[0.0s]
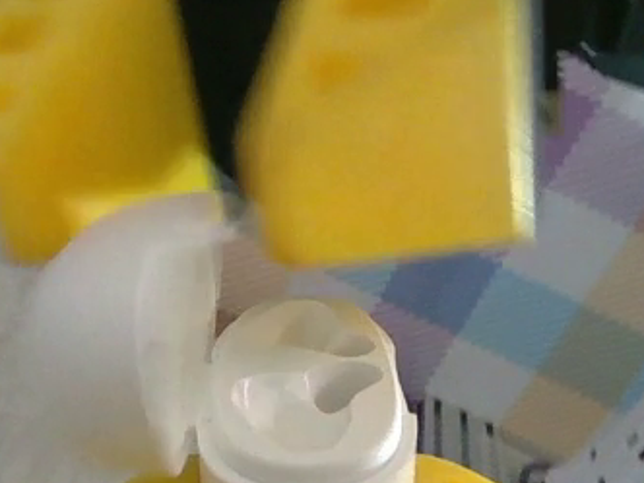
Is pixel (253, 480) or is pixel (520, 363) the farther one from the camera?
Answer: Pixel (520, 363)
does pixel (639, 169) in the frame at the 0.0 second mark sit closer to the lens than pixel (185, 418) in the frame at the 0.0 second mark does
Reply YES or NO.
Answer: NO
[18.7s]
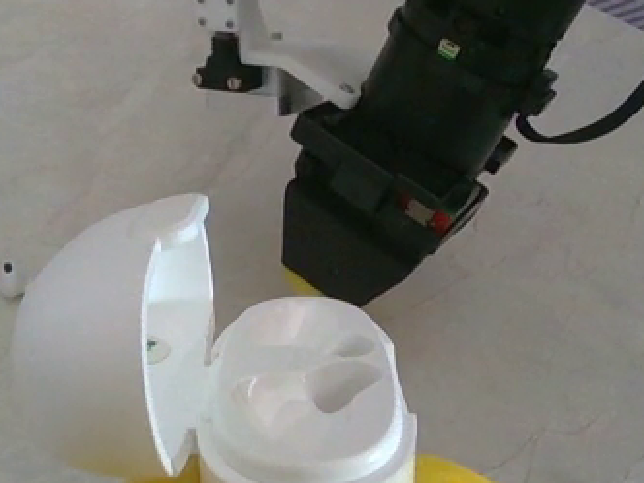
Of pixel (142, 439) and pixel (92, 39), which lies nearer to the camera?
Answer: Pixel (142, 439)
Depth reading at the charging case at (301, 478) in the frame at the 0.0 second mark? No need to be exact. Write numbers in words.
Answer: Six centimetres
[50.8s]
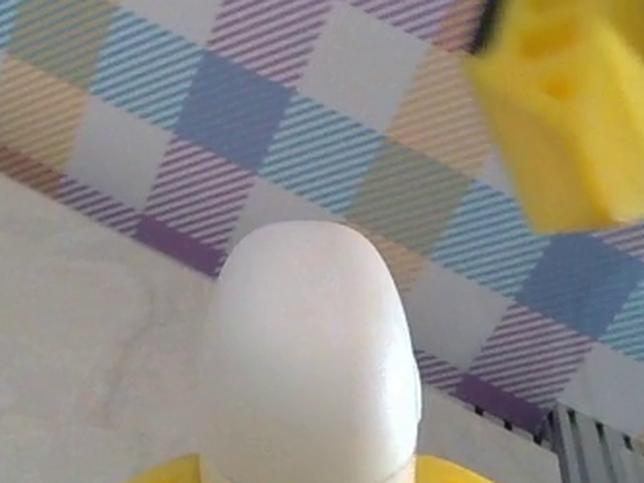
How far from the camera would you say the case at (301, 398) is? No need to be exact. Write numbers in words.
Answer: Six centimetres
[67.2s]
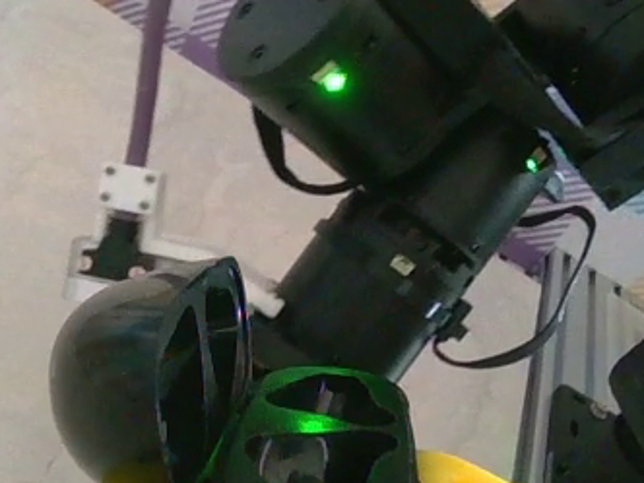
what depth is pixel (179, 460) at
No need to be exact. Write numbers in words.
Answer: Seven centimetres
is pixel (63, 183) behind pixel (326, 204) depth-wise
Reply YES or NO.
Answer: NO
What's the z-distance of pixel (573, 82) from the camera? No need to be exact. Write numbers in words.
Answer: Twenty-five centimetres
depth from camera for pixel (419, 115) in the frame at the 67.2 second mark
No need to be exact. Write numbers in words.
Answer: Twenty-three centimetres
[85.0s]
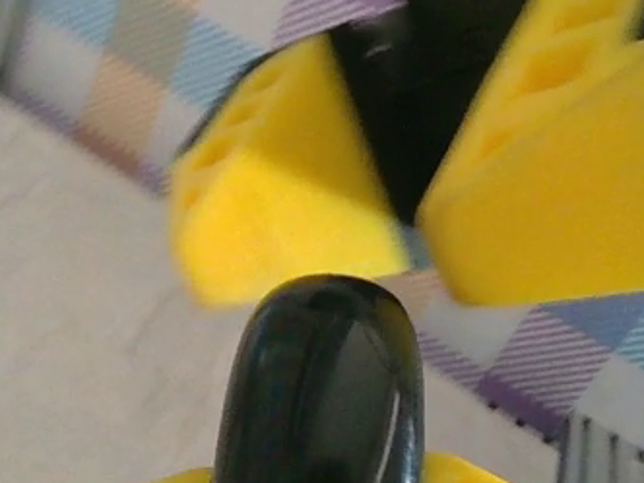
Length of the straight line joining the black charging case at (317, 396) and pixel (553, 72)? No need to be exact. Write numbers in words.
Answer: Six centimetres
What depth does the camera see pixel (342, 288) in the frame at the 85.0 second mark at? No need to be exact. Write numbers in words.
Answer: Eight centimetres
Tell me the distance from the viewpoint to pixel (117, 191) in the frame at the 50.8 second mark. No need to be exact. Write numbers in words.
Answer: Seventy-four centimetres
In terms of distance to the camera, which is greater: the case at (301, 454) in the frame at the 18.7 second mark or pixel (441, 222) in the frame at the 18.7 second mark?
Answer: Pixel (441, 222) in the frame at the 18.7 second mark
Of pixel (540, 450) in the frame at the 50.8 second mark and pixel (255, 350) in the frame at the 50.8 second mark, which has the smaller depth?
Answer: Pixel (255, 350) in the frame at the 50.8 second mark
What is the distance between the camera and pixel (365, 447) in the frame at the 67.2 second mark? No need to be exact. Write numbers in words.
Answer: Eight centimetres
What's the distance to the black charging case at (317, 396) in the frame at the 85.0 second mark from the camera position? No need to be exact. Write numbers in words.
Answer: Seven centimetres
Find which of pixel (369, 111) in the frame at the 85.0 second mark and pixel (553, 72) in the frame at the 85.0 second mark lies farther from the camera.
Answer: Pixel (369, 111) in the frame at the 85.0 second mark
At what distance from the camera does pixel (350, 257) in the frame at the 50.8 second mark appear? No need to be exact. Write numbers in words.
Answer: Seven centimetres
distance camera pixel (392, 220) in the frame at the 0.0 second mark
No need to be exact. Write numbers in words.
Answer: Eight centimetres
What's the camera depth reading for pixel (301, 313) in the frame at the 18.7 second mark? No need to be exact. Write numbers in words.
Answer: Nine centimetres
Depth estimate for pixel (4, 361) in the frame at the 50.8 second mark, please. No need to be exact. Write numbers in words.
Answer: Forty-eight centimetres
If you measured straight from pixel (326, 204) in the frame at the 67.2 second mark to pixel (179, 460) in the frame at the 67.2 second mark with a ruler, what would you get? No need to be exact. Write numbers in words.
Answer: Fifty-eight centimetres
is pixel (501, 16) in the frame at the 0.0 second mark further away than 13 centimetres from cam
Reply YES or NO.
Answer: NO
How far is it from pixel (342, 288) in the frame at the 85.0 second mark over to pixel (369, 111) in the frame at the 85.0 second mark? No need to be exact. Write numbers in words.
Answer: Ten centimetres
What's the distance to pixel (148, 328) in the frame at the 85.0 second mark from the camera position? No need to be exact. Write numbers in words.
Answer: Sixty centimetres
